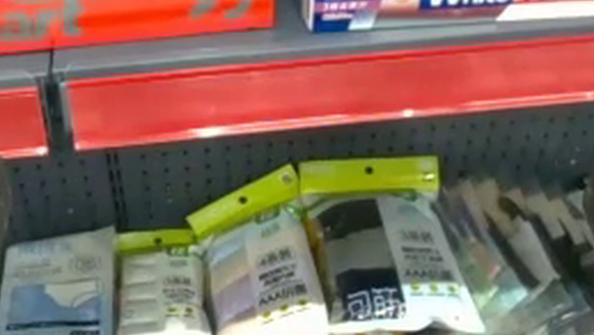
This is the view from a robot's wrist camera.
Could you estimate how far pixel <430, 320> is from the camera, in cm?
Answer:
68.2 cm
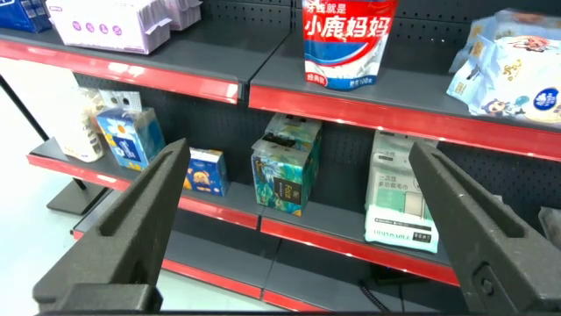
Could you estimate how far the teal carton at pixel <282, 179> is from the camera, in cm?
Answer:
68.6 cm
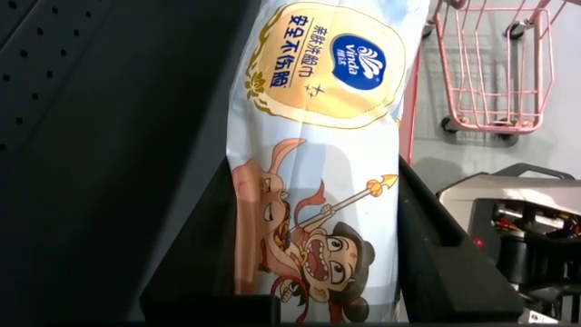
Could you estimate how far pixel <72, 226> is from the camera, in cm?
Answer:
22.1 cm
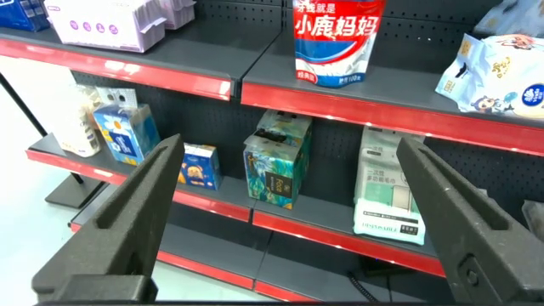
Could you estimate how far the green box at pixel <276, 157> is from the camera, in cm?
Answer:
65.2 cm
